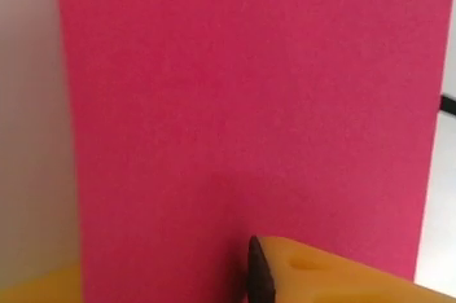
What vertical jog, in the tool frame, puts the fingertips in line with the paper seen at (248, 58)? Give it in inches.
1.4 in up
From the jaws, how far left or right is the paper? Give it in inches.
0.3 in right
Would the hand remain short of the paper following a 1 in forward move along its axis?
no
